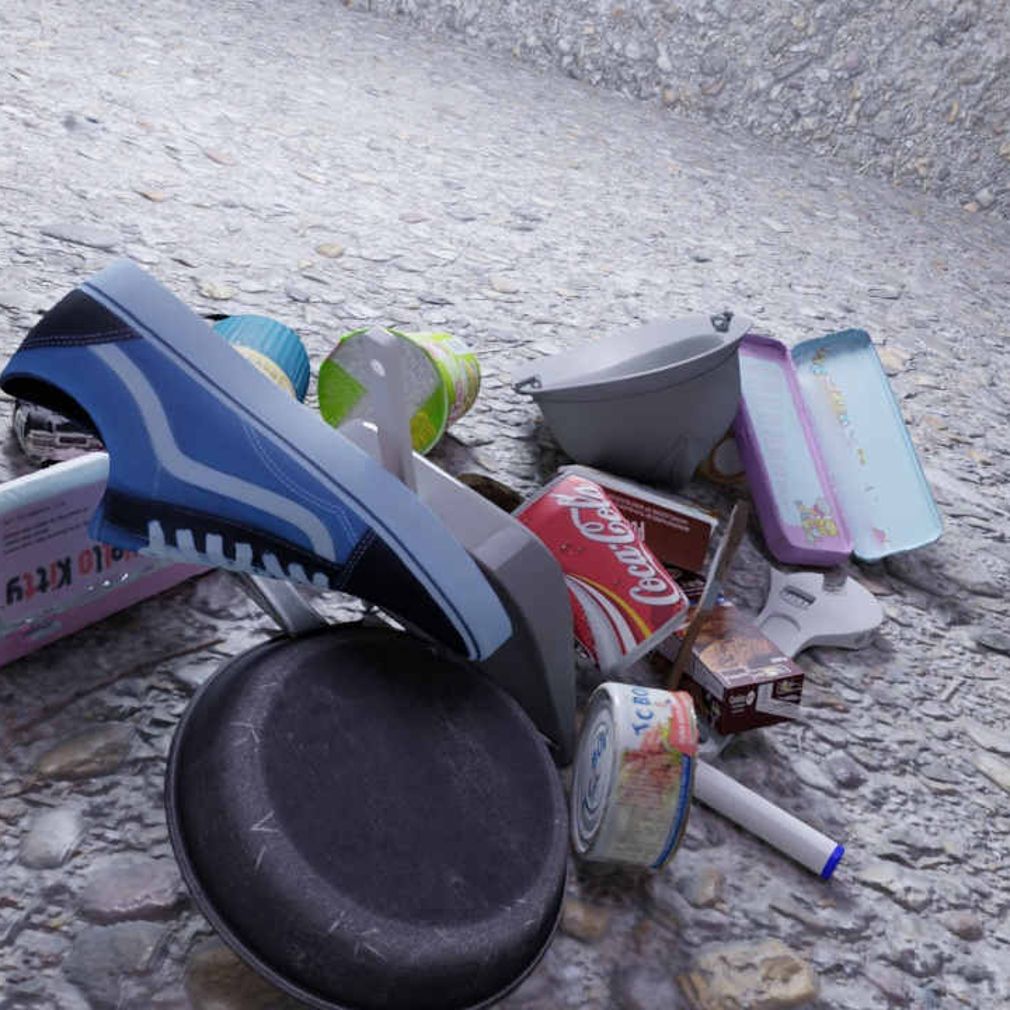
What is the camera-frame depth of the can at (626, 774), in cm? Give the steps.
Opposite edges: (643, 686), (618, 865)
Real size across the line of sight ≈ 8.8 cm
Size in the image = √((643 − 618)² + (865 − 686)²) = 181 px
Focal length ≈ 1290 px
Depth = focal length × real size ÷ size in the image = 1290 × 8.8 ÷ 181 = 62.7 cm
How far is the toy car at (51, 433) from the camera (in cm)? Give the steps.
Opposite edges: (14, 405), (102, 450)
Real size across the line of sight ≈ 6.0 cm
Size in the image = √((102 − 14)² + (450 − 405)²) = 99 px
Depth = focal length × real size ÷ size in the image = 1290 × 6.0 ÷ 99 = 78.2 cm
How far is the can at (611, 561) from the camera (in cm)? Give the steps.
Opposite edges: (538, 492), (654, 647)
Real size across the line of sight ≈ 10.8 cm
Size in the image = √((654 − 538)² + (647 − 492)²) = 194 px
Depth = focal length × real size ÷ size in the image = 1290 × 10.8 ÷ 194 = 71.8 cm
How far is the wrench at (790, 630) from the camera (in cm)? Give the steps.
Opposite edges: (701, 747), (883, 615)
Real size across the line of sight ≈ 14.5 cm
Size in the image = √((883 − 701)² + (747 − 615)²) = 225 px
Depth = focal length × real size ÷ size in the image = 1290 × 14.5 ÷ 225 = 83.1 cm
